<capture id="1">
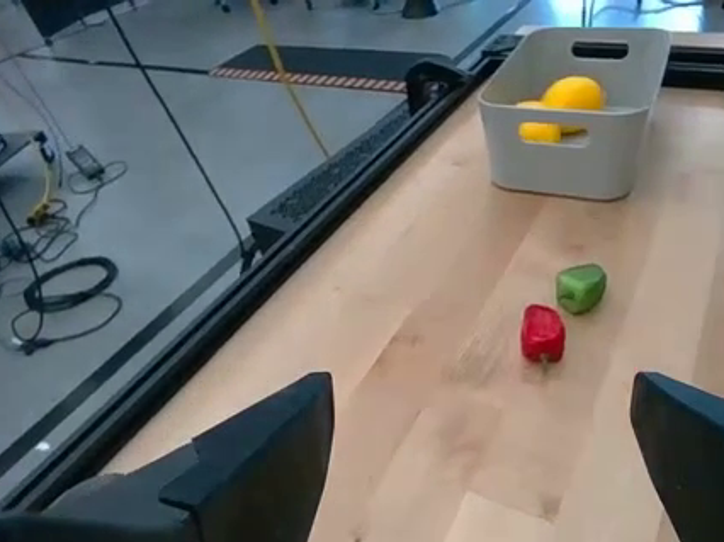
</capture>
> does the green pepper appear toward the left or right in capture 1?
right
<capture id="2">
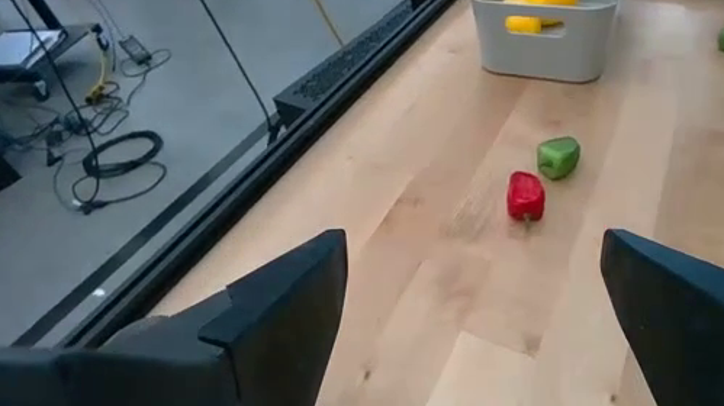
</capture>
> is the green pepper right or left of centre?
right
